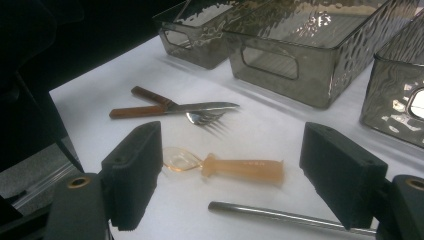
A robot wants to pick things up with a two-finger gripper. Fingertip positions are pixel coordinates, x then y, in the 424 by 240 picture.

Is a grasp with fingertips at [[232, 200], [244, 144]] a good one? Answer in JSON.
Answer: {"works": true}

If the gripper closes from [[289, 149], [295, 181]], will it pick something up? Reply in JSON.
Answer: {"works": false, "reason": "slips"}

